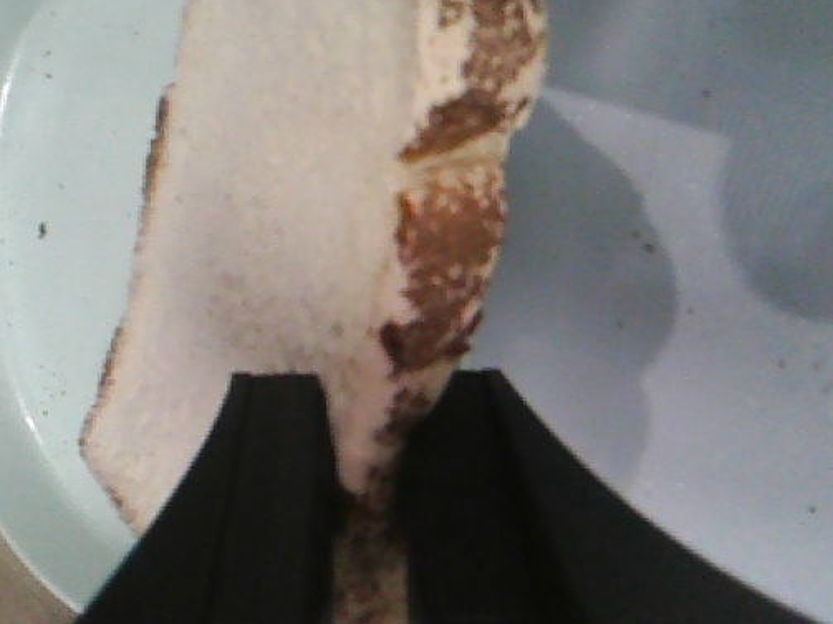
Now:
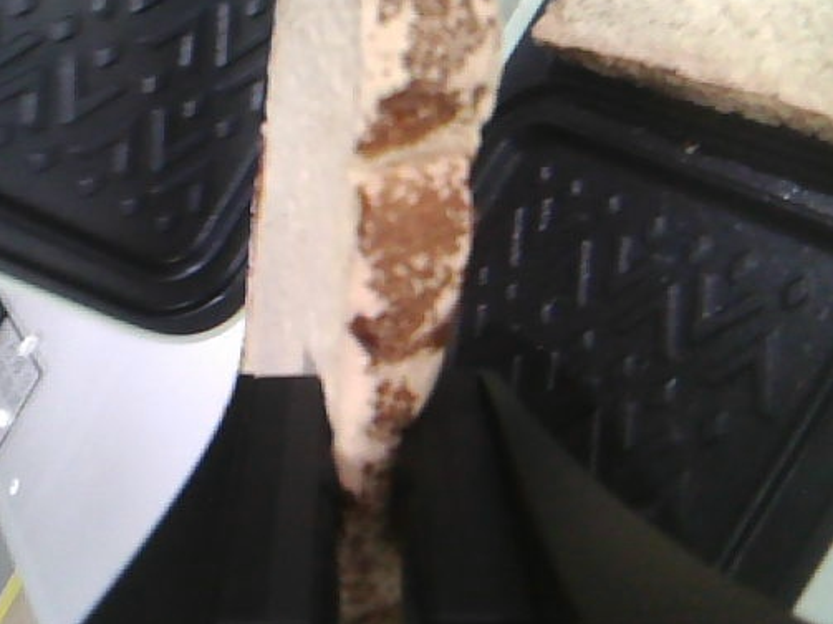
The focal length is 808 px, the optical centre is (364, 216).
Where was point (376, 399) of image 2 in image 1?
moved
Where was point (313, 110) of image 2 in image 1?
moved
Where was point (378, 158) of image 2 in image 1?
moved
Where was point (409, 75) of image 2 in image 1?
moved
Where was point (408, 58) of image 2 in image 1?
moved
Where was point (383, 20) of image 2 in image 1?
moved
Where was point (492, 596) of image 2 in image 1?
on the gripper
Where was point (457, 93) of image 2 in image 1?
moved
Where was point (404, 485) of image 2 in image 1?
on the gripper
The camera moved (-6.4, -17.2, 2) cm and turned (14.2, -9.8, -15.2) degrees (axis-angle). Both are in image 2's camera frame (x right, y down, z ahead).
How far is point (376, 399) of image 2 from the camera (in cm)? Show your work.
In image 1: it moved, so can't triangulate
Depth by eye ≈ 9.3 cm
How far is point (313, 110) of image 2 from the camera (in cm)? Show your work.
In image 1: it moved, so can't triangulate
Depth by eye ≈ 10.4 cm
